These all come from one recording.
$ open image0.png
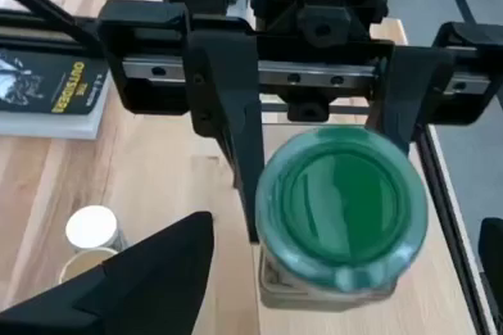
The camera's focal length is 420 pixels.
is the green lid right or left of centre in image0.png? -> right
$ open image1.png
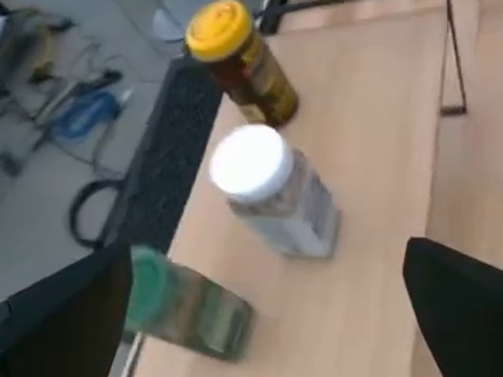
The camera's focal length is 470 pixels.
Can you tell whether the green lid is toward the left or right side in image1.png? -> left
